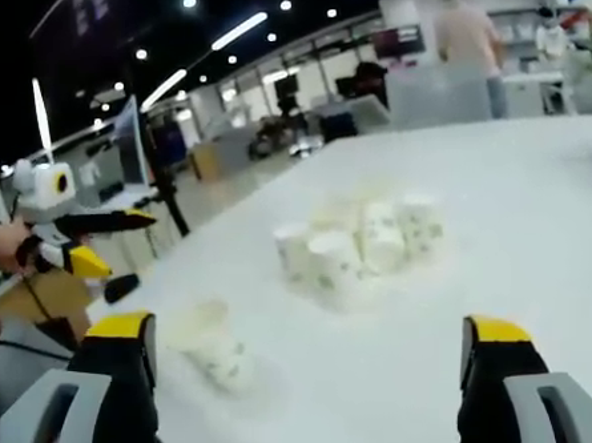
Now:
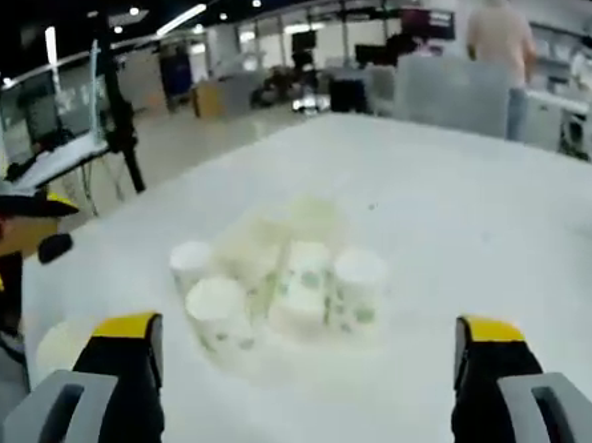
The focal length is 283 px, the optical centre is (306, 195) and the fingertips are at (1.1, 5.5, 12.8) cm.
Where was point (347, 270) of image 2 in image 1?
[414, 200]
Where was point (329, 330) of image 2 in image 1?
[410, 258]
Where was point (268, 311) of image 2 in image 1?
[363, 254]
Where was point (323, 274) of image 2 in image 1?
[395, 218]
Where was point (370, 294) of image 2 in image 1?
[435, 212]
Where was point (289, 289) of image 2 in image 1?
[375, 231]
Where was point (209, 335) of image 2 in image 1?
[332, 270]
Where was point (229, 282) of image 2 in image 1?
[334, 232]
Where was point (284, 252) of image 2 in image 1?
[360, 215]
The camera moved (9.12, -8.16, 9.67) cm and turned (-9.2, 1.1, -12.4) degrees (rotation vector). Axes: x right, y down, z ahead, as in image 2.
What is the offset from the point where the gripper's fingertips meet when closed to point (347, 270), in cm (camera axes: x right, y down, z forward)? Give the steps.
In image 1: (414, 200)
Lens distortion: small
Corrected for the turn = (414, 200) rotated by (9.2, -1.1, 12.4) degrees = (410, 177)
Shift in y = 177 - 270 = -93 px
Pixels from centre = 177 - 195 = -18 px
Depth = (focal length × move down - pixels from centre × move ahead) / shift = (283 × (-8.16) - (-18) × 9.67) / (-93) = (-2309.28 - (-174.06)) / (-93) = -2135.22 / (-93) = 23.0 cm
Right of the camera ≈ 3.5 cm
Down from the camera ≈ 6.3 cm
Offset = (right, down, depth) - fingertips = (3.5, 6.3, 23.0) - (1.1, 5.5, 12.8) = (2.4, 0.8, 10.2) cm
Between the fingers? no
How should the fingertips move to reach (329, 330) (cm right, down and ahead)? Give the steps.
In image 1: (410, 258)
Lens distortion: small
Corrected for the turn = (410, 258) rotated by (9.2, -1.1, 12.4) degrees = (391, 231)
Shift in y = 231 - 330 = -99 px
Pixels from centre = 231 - 195 = 36 px
Depth = (focal length × move down - pixels from centre × move ahead) / shift = (283 × (-8.16) - 36 × 9.67) / (-99) = (-2309.28 - 348.12) / (-99) = -2657.4 / (-99) = 26.8 cm
Right of the camera ≈ 2.4 cm
Down from the camera ≈ 13.9 cm
Offset = (right, down, depth) - fingertips = (2.4, 13.9, 26.8) - (1.1, 5.5, 12.8) = (1.3, 8.4, 14.0) cm
Between the fingers? no
